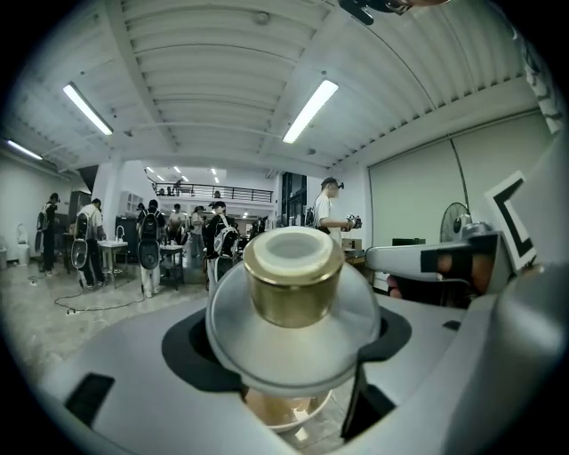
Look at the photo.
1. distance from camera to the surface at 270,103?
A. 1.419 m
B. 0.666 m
A
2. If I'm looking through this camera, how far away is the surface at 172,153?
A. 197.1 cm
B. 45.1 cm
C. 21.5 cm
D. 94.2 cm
A
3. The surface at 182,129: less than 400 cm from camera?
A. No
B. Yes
B
